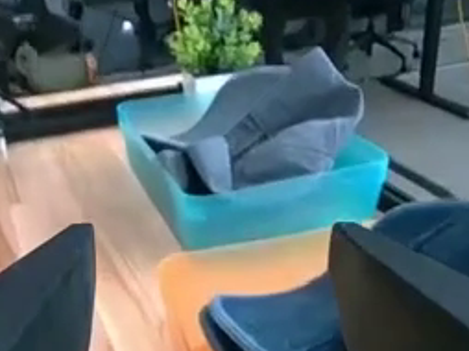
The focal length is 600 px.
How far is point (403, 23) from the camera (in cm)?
413.6
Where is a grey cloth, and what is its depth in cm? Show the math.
Location: (272, 132)
Endpoints: (162, 161), (360, 96)
Span in the image = √((360 - 162)² + (161 - 96)²) = 208 px
True span ≈ 19.4 cm
Distance = focal length × true span / span in the image = 600 × 19.4 / 208 = 56.0 cm
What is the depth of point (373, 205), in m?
0.52
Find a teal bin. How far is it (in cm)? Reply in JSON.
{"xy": [305, 204], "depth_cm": 49.0}
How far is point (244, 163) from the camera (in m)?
0.61
